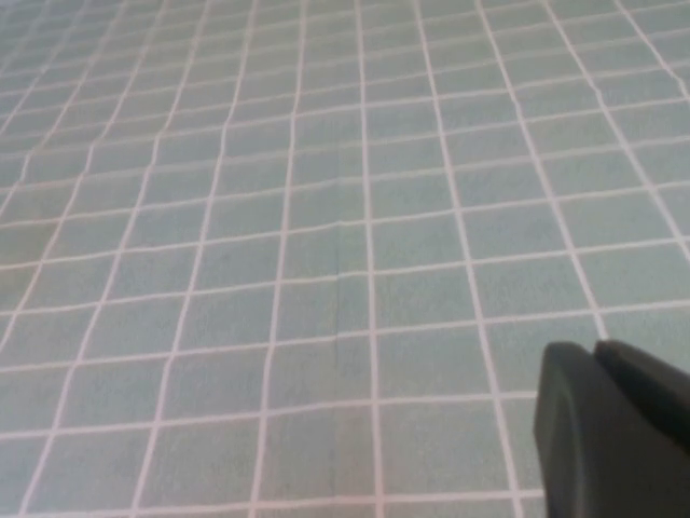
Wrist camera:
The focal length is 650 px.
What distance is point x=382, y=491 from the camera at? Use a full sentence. The distance between the lens and point x=382, y=491 is 250 millimetres.
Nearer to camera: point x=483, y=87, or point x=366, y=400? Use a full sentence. In the comparison between point x=483, y=87 and point x=366, y=400, the closer to the camera is point x=366, y=400.
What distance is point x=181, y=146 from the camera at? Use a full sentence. Point x=181, y=146 is at a depth of 461 millimetres.
